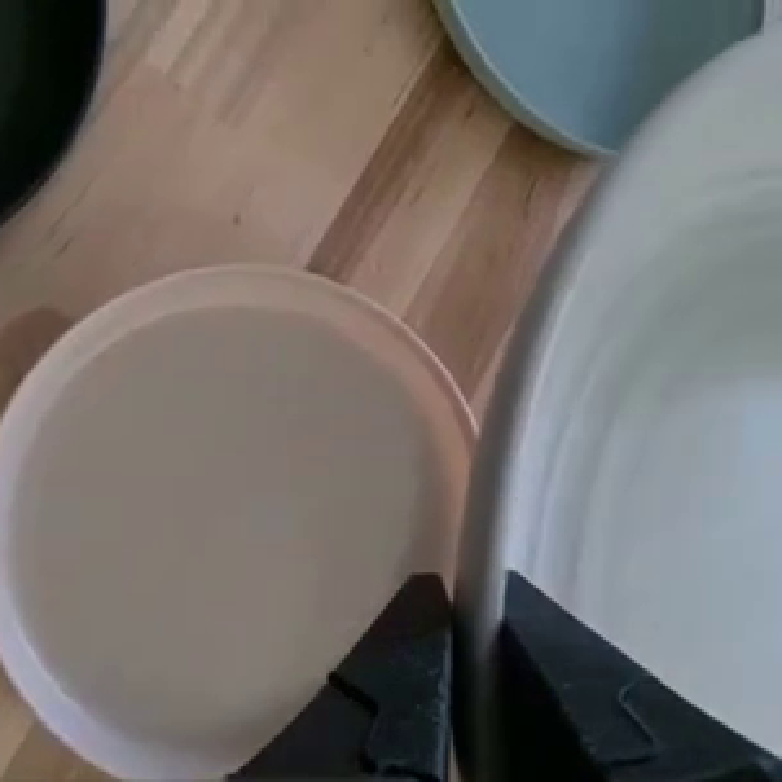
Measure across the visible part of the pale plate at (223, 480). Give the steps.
Real size ≈ 18.3 cm
Edge pixels: (13, 682), (396, 322)
Size in the image = sqrt((396 - 13)^2 + (682 - 322)^2) = 526 px
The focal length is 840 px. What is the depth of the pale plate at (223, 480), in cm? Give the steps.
Depth = focal length * real size / size in the image = 840 * 18.3 / 526 = 29.2 cm
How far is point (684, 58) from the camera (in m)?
0.400
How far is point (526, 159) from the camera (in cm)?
36.5
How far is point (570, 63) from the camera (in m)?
0.372
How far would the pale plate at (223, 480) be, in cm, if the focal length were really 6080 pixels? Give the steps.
Depth = focal length * real size / size in the image = 6080 * 18.3 / 526 = 211.5 cm
